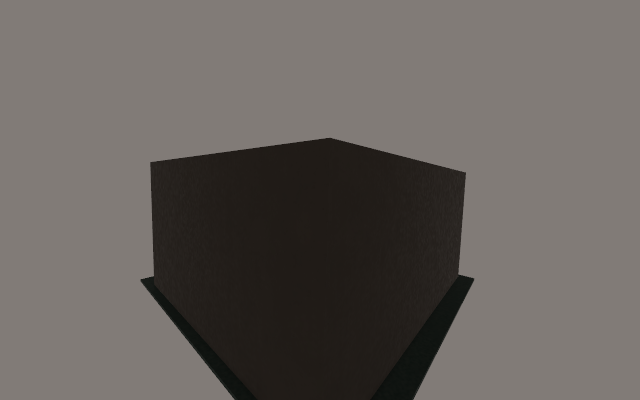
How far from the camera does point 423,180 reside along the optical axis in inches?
137.20

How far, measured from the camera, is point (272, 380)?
2385mm

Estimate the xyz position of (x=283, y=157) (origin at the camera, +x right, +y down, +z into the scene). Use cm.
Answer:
(-33.6, -39.1, 212.0)

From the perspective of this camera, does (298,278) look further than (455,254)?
No

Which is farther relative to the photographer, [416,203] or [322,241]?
[416,203]

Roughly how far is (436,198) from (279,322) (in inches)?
130.34

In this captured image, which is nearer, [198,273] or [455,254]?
[198,273]

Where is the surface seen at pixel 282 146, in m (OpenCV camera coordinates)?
(-0.346, -0.493, 2.123)

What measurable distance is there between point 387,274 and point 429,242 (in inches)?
64.59

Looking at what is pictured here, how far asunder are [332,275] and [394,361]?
2.169m

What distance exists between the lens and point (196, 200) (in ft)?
11.450

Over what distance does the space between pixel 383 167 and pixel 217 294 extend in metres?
2.740

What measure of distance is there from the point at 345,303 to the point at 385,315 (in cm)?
99.9

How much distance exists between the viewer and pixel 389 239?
270.8 centimetres

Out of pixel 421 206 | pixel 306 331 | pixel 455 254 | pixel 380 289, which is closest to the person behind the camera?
pixel 306 331

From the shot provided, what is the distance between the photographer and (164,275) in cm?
475.0

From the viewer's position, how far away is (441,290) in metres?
4.889

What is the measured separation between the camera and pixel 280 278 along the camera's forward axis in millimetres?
2225

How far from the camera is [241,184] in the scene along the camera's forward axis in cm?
262.1

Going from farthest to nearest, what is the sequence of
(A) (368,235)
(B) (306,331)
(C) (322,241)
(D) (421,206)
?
(D) (421,206), (A) (368,235), (B) (306,331), (C) (322,241)

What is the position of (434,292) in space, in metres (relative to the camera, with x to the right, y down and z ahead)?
(2.218, 1.792, 4.459)

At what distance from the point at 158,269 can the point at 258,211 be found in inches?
162.45

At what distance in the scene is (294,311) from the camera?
2.111 meters
